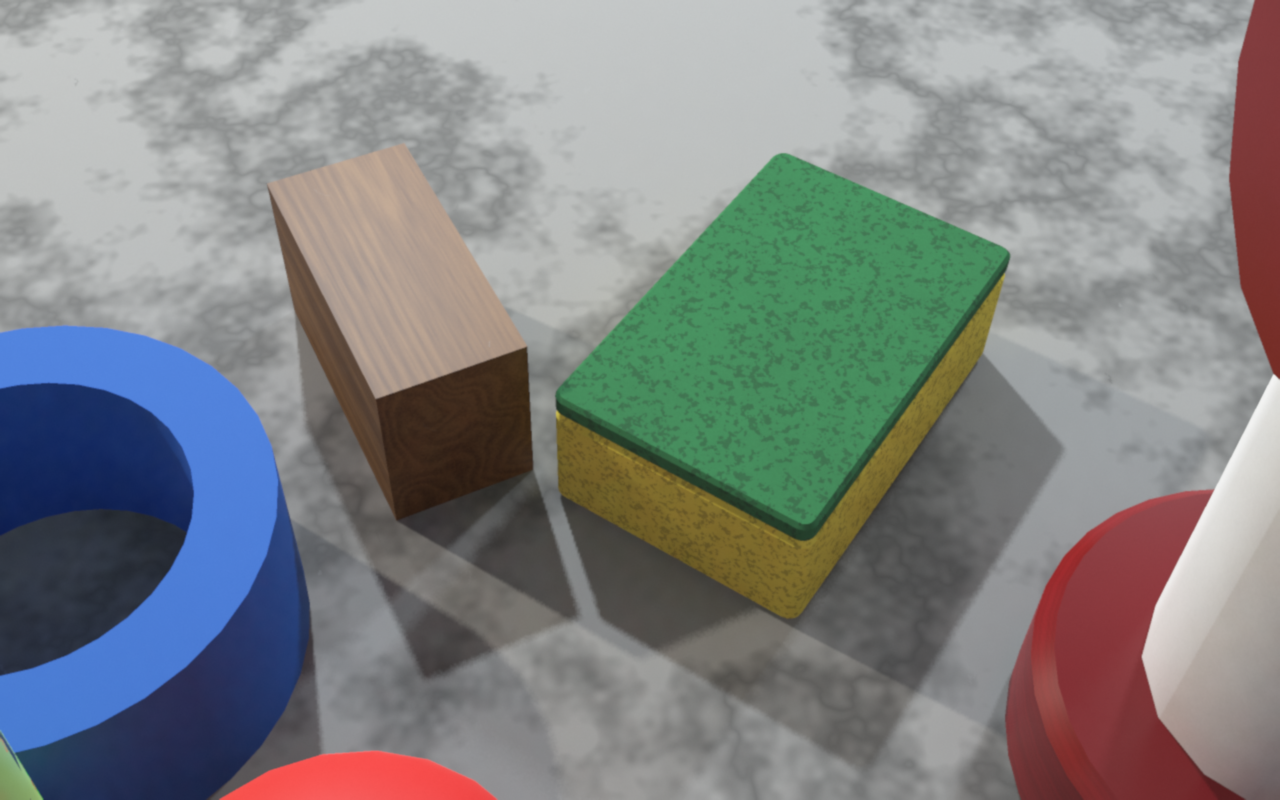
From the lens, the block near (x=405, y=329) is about 36 centimetres away.
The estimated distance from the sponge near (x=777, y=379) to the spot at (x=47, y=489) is 18 centimetres.
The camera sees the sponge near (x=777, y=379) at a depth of 36 centimetres.
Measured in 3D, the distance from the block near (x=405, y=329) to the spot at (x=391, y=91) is 16 centimetres.
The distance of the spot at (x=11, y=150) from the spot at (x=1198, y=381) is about 35 centimetres.
